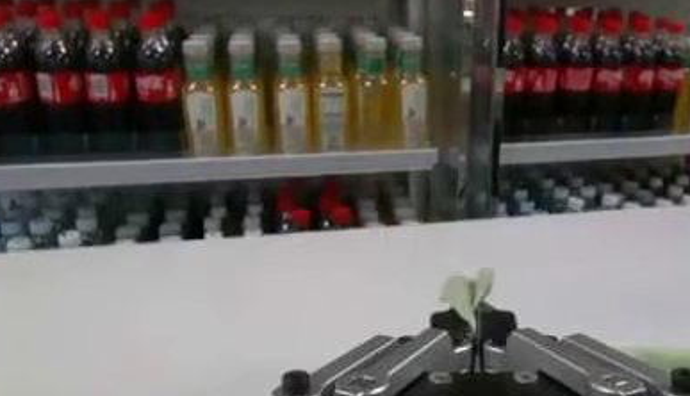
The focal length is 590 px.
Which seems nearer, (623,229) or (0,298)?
(0,298)

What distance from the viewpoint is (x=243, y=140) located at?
40.78 inches

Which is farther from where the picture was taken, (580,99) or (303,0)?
(303,0)

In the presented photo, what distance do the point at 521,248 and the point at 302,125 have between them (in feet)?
2.034

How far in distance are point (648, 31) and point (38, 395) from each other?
1147 mm

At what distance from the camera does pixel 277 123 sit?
1.042m

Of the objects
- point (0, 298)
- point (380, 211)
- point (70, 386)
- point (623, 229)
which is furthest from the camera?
point (380, 211)

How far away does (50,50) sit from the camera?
967 millimetres

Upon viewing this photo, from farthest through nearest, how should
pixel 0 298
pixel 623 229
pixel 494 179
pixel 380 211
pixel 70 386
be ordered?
pixel 380 211 → pixel 494 179 → pixel 623 229 → pixel 0 298 → pixel 70 386

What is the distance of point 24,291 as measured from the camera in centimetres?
44.5

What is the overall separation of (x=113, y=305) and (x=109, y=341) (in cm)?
4.3

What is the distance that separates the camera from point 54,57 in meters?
0.968

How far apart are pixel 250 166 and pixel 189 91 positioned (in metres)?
0.155

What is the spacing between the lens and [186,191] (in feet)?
4.211

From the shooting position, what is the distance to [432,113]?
106.2 centimetres

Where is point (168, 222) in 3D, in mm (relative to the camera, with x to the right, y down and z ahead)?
(-325, 44, 1170)

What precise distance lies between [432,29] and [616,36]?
37.2cm

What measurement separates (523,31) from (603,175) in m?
0.471

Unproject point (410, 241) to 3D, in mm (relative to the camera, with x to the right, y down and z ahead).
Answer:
(58, 37, 505)

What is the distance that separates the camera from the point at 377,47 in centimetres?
103.1

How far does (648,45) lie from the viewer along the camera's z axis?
3.535 ft

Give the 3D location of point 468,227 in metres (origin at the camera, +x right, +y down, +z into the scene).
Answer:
(0.113, 0.027, 0.530)

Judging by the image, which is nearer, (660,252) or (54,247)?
(660,252)
